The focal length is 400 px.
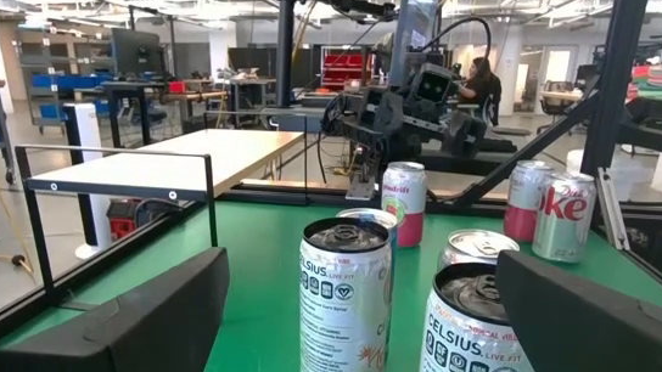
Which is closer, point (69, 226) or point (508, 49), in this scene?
point (69, 226)

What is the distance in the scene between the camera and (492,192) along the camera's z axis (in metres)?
0.815

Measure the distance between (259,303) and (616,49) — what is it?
0.693 metres

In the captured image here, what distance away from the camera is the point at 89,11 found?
447.2 centimetres

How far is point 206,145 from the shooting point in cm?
58.9

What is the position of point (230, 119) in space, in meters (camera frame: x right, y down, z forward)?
(-1.120, -0.737, 4.398)

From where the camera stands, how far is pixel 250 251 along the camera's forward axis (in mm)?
575

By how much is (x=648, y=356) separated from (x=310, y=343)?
0.198 m

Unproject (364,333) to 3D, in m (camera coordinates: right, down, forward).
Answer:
(0.020, 0.087, 0.230)

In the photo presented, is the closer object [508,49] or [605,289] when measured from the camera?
[605,289]

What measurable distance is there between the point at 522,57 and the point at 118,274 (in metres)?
4.503

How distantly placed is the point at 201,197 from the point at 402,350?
9.45 inches

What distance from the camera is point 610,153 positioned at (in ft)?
2.266

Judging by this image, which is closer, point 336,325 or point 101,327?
point 101,327

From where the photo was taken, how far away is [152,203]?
69.8 centimetres

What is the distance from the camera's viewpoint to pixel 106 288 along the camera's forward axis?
1.531 ft

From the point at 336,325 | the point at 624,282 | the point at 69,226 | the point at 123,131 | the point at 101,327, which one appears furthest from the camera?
the point at 123,131

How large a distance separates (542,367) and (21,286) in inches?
103.98

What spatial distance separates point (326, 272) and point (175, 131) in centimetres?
457.4

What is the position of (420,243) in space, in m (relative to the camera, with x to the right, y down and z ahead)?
(0.139, 0.090, 0.613)

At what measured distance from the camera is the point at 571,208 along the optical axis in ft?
1.790

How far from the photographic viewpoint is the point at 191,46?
14.920 ft

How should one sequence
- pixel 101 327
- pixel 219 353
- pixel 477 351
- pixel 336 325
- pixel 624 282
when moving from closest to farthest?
pixel 101 327
pixel 477 351
pixel 336 325
pixel 219 353
pixel 624 282
